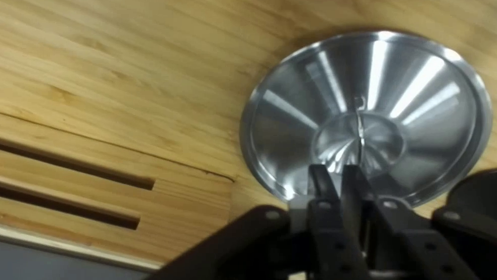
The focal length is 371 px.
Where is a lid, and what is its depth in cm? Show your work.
Pixel: (386, 88)
Endpoints: (241, 120), (490, 117)
Size in the image = √((490 − 241)² + (120 − 117)²) = 249 px
Real size ≈ 12.0 cm
Distance from the camera = focal length × real size ÷ size in the image = 371 × 12.0 ÷ 249 = 17.9 cm
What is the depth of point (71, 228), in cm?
17.4
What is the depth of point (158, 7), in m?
0.159
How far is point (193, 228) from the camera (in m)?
0.194
